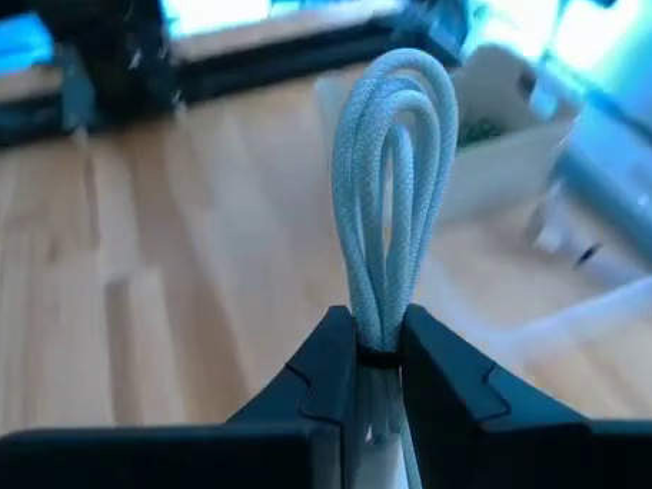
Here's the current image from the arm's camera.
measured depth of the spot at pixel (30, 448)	3.5 cm
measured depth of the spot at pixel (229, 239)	39.8 cm
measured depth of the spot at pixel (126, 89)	49.6 cm
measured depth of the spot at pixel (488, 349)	31.7 cm
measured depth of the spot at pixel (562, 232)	36.1 cm
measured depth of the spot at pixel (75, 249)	40.0 cm
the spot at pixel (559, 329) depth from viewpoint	31.5 cm
